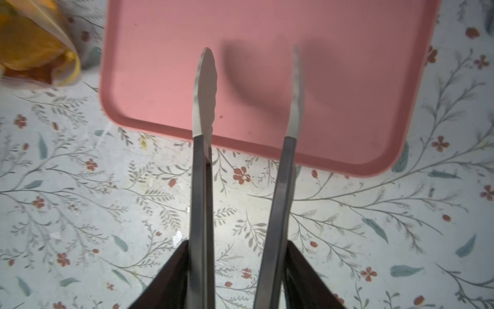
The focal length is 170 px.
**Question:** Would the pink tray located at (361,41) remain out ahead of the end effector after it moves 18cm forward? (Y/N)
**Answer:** N

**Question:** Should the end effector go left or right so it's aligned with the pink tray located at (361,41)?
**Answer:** For the pink tray located at (361,41), it's right.

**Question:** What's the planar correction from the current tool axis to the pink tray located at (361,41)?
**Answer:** It's 11.5cm to the right and 10.2cm up in the gripper's frame.

